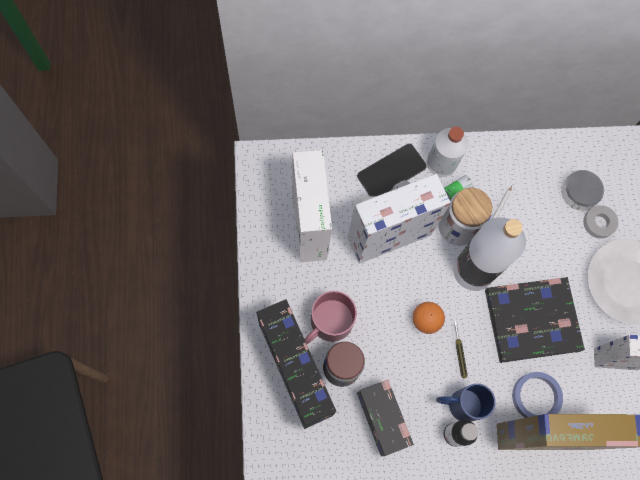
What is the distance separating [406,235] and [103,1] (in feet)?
5.92

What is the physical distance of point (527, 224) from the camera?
5.466 feet

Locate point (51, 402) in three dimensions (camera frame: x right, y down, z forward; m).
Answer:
(-0.684, 0.414, 1.955)

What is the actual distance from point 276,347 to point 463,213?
0.45m

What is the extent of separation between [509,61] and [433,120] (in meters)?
0.33

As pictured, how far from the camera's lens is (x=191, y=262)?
8.343 feet

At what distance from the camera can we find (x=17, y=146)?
2219 millimetres

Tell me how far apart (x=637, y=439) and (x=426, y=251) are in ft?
1.88

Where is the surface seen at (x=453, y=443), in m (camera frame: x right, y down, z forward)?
(0.258, 0.393, 1.482)

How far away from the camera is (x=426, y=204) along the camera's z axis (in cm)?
144.0

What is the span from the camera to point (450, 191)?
164.6 cm

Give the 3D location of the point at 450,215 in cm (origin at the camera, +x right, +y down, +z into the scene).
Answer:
(26.1, -4.9, 153.6)

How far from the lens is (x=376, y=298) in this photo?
160.9 cm

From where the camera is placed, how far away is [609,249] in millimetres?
1640

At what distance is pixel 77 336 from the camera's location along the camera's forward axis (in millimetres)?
2462

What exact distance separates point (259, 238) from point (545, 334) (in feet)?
2.05

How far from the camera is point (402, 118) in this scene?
6.753 feet

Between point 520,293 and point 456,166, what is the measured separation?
30.1cm
